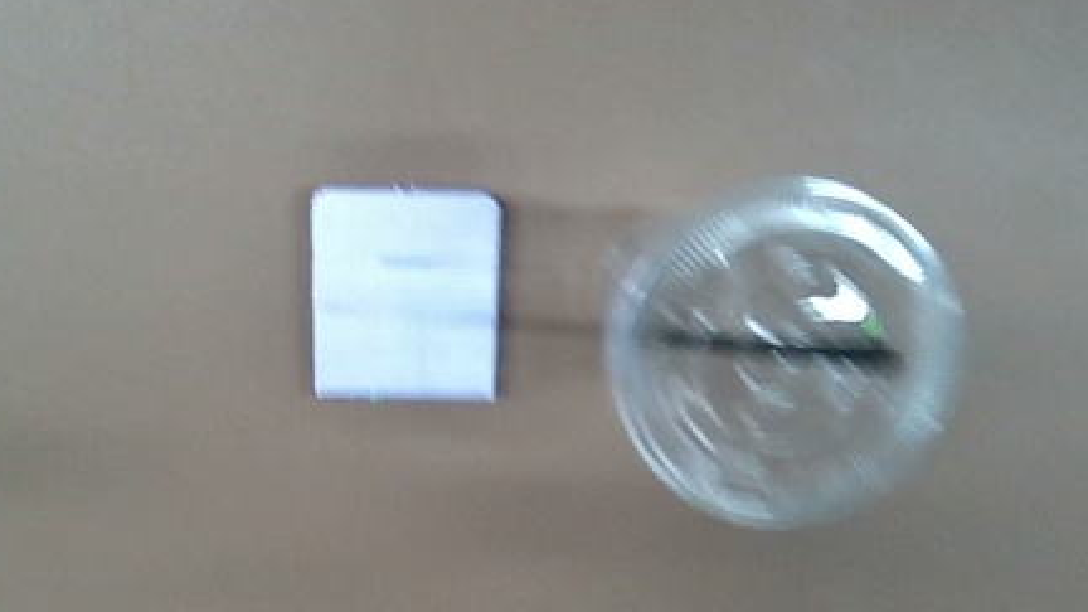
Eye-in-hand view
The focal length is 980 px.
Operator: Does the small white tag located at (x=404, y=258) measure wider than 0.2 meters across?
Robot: No.
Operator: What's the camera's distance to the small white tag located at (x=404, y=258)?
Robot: About 390 millimeters.
